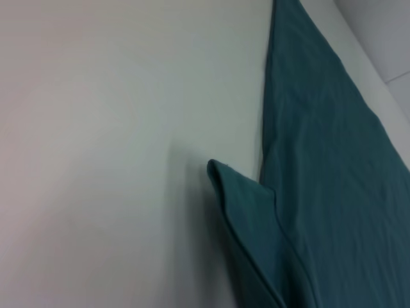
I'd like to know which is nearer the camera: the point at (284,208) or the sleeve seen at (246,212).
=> The sleeve seen at (246,212)
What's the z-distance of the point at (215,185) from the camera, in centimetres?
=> 25.1 centimetres
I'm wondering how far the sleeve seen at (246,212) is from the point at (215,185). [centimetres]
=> 3.0 centimetres
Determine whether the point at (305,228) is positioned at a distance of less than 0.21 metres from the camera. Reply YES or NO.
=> NO
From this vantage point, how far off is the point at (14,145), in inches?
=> 6.1 inches
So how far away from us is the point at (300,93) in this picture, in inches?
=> 17.5 inches
